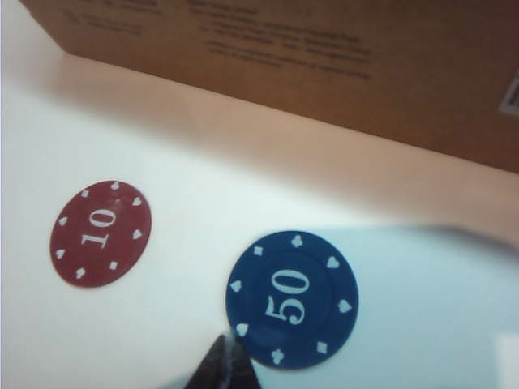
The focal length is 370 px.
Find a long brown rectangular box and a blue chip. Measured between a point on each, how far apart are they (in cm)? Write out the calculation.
Long brown rectangular box: at (415, 72), depth ≈ 8.9 cm
Blue chip: at (293, 296), depth ≈ 10.8 cm
Difference in the image plane ≈ 6.5 cm
Depth difference = 10.8 - 8.9 = 1.9 cm
Total distance = sqrt(difference in the image plane^2 + depth difference^2) = sqrt(6.5^2 + 1.9^2) = 6.8 cm
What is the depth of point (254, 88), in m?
0.13
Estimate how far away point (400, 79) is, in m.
0.09
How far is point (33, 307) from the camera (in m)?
0.13
